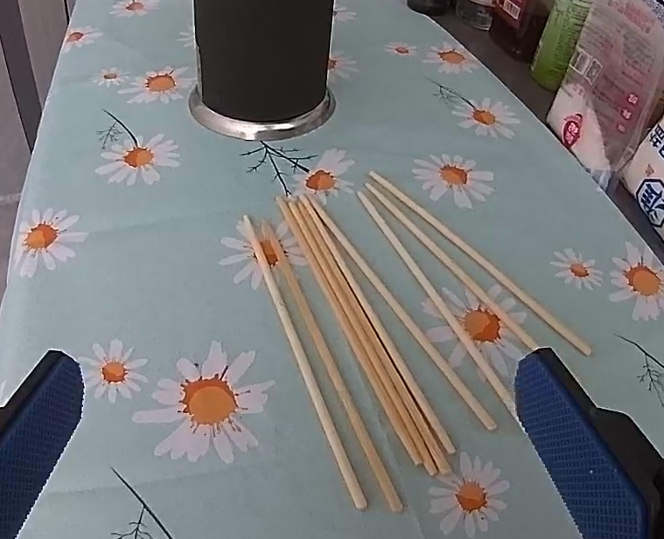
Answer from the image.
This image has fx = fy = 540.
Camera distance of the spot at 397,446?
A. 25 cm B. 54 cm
A

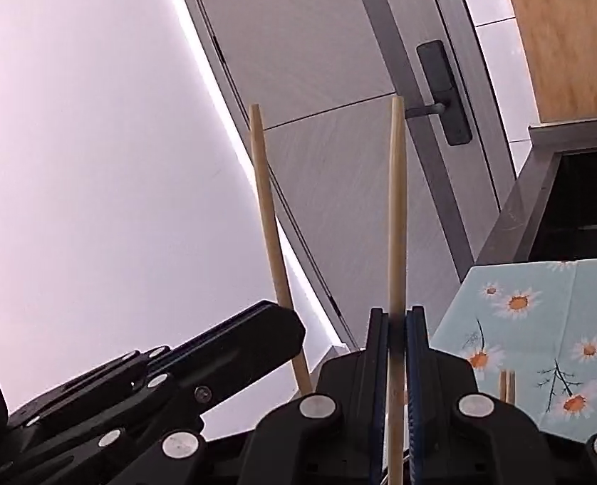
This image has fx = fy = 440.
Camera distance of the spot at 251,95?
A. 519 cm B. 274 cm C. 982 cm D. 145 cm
D

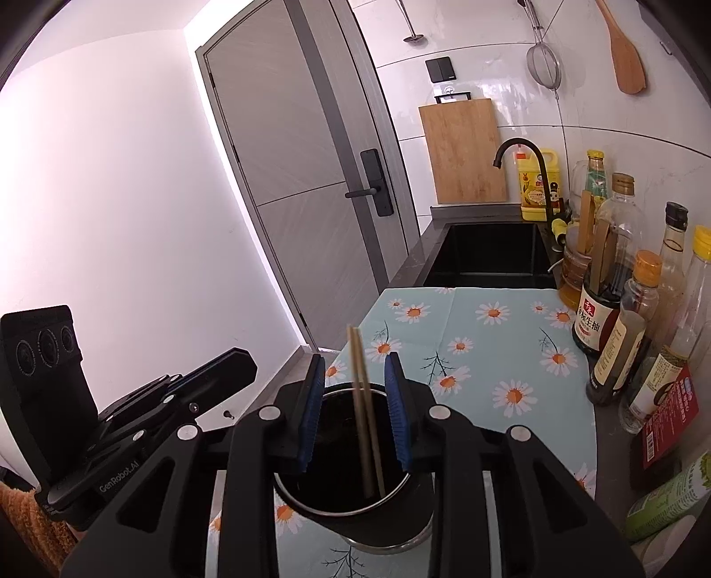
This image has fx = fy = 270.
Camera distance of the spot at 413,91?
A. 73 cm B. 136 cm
A

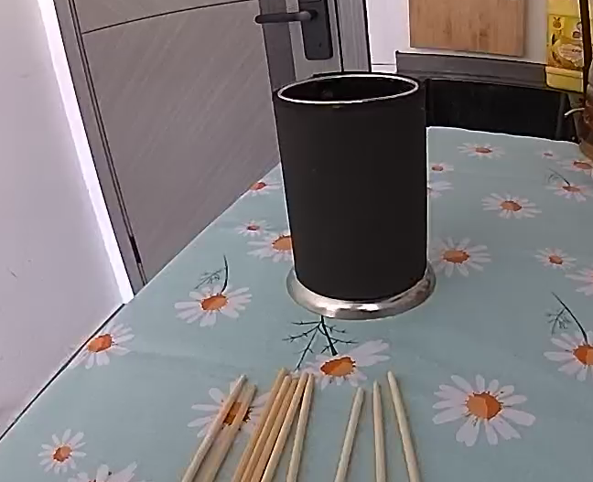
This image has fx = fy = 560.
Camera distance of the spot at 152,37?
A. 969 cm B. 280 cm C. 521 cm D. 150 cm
D

